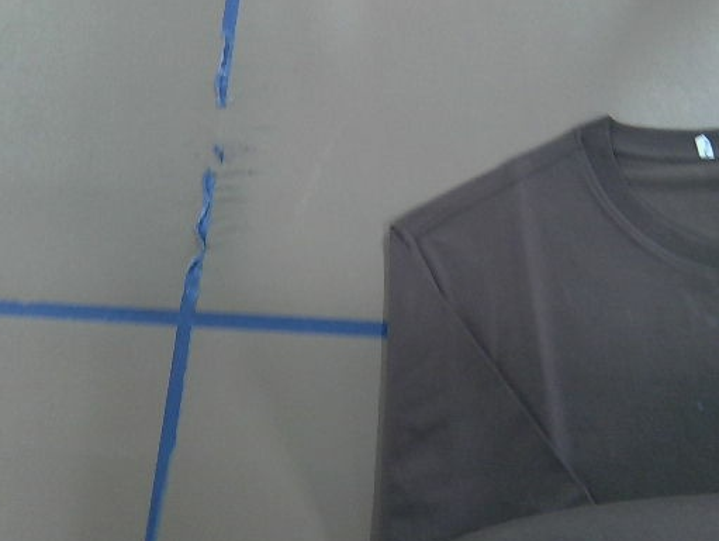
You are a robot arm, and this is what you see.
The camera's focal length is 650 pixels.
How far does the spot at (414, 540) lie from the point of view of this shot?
368 mm

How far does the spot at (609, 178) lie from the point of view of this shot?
417 mm

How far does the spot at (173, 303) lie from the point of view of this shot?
417 mm

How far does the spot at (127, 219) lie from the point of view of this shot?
434 mm

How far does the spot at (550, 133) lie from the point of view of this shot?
432 mm

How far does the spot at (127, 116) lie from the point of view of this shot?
454 mm

